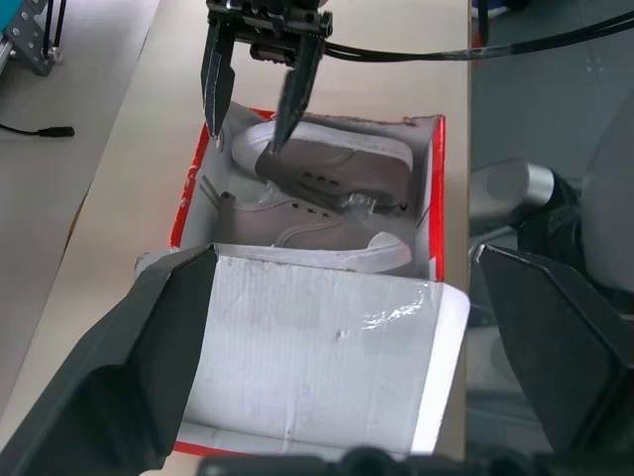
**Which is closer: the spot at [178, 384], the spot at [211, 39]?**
The spot at [178, 384].

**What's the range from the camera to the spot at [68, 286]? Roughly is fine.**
340 millimetres.

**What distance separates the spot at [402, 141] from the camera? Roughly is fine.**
297 millimetres.

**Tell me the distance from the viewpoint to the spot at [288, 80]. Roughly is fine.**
235 millimetres.

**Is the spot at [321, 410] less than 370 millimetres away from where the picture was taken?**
Yep.

